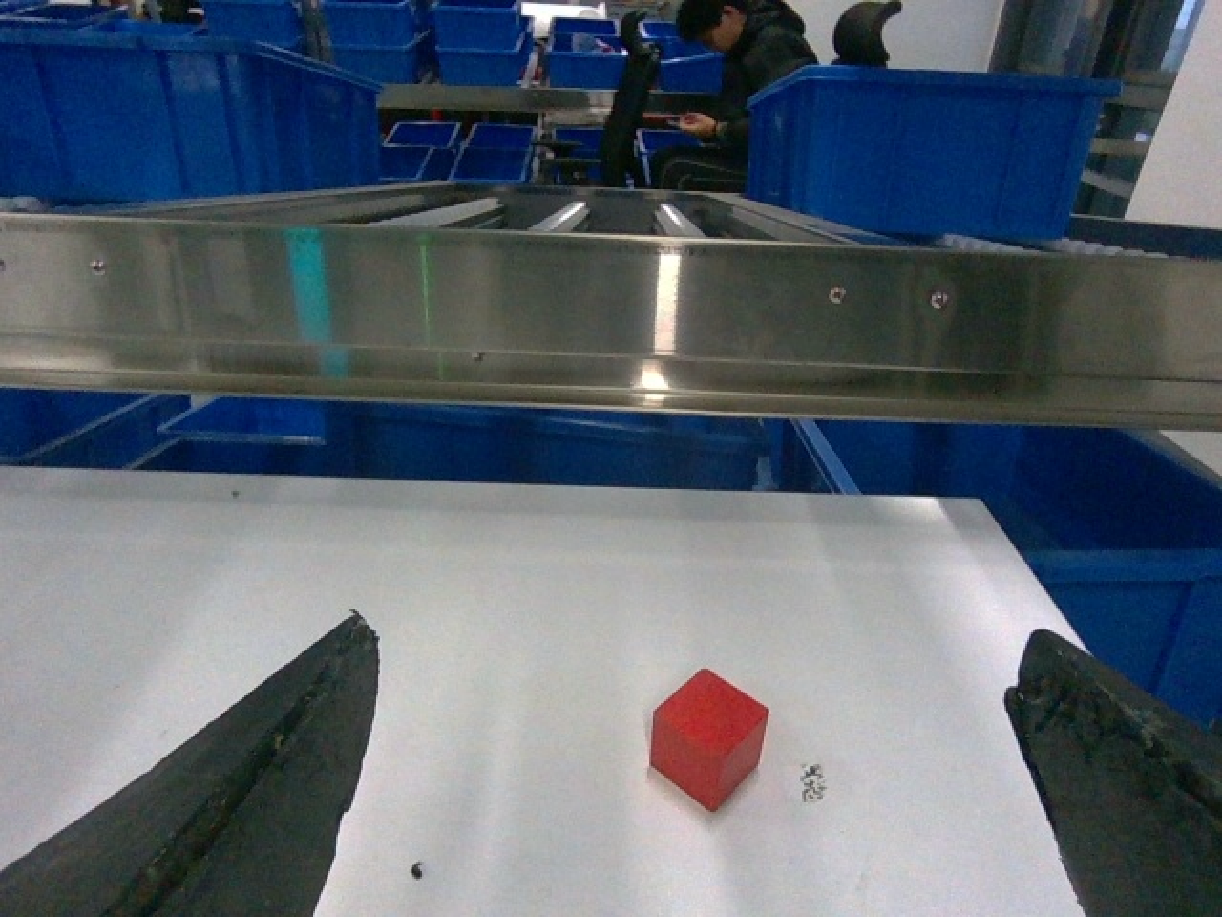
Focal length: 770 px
From the camera's viewpoint, the farther of the magnetic block at [707, 738] and the white tabletop at [480, 575] is the white tabletop.
The straight-line distance between the magnetic block at [707, 738] and the white tabletop at [480, 575] is 7.5 inches.
The width of the magnetic block at [707, 738] is 1.9 inches.
